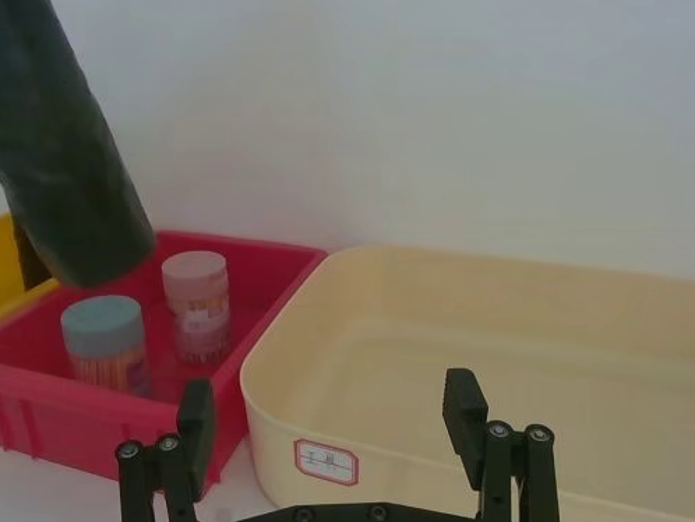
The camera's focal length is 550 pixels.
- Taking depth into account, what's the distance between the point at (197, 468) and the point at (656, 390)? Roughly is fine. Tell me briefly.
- Roughly 0.38 metres.
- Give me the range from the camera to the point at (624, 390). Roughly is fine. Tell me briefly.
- 0.41 metres, roughly.
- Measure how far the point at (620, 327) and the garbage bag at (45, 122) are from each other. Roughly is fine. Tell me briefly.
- About 0.42 metres.
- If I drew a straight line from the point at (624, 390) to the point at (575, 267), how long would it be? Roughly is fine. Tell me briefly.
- Straight line: 0.10 metres.
